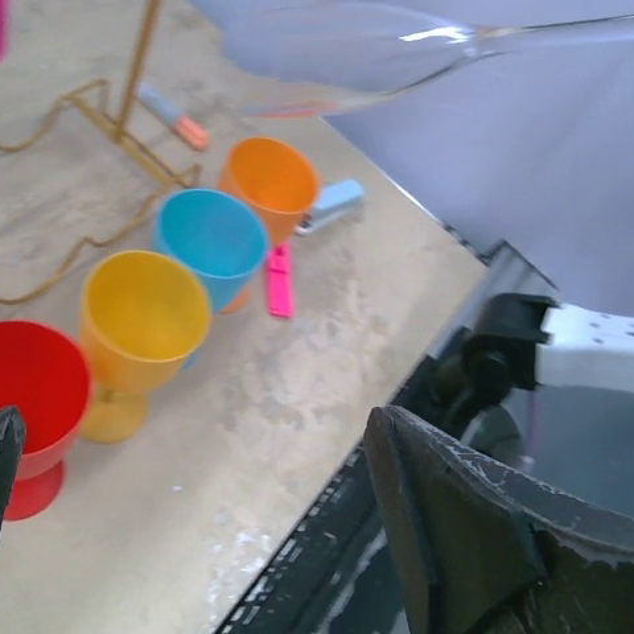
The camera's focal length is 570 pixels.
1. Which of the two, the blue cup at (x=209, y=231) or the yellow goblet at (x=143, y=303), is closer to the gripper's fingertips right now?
The yellow goblet
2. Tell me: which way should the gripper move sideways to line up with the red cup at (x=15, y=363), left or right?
Left
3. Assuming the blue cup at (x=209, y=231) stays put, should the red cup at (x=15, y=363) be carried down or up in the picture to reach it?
Up
